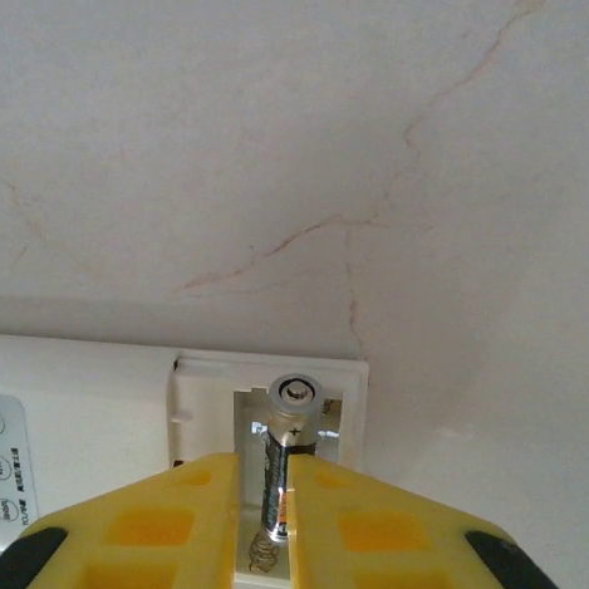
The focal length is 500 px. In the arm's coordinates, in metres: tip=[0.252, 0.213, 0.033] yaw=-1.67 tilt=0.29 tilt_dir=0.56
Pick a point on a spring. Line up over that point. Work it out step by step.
Spring: at (260, 545)
Spot straight below the gripper: (266, 472)
Offset right in the image ≈ -0.001 m
Offset up in the image ≈ -0.021 m
Image right, in the arm's axes = (cos(yaw), sin(yaw)) = (cos(-1.67), sin(-1.67)) = (-0.099, -0.995)
Image up, in the arm's axes = (-sin(yaw), cos(yaw)) = (0.995, -0.099)
Move = offset right × image right + offset up × image up = -0.001 × (-0.099, -0.995) + (-0.021) × (0.995, -0.099) = (-0.021, 0.003) m
Target = tip + move = (0.252, 0.213) + (-0.021, 0.003) = (0.231, 0.216) m
Distance to move = √((-0.021)² + 0.003²) = 0.021 m
Lined up already (within 0.02 m)? 0.021 ≥ 0.02, so no
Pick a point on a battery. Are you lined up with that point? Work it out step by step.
Battery: at (293, 413)
Spot straight below the gripper: (266, 472)
Offset right in the image ≈ 0.006 m
Offset up in the image ≈ 0.016 m
Image right, in the arm's axes = (cos(yaw), sin(yaw)) = (cos(-1.67), sin(-1.67)) = (-0.099, -0.995)
Image up, in the arm's axes = (-sin(yaw), cos(yaw)) = (0.995, -0.099)
Move = offset right × image right + offset up × image up = 0.006 × (-0.099, -0.995) + 0.016 × (0.995, -0.099) = (0.015, -0.008) m
Target = tip + move = (0.252, 0.213) + (0.015, -0.008) = (0.267, 0.205) m
Distance to move = √(0.015² + (-0.008)²) = 0.017 m
Lined up (within 0.02 m)? 0.017 < 0.02, so yes
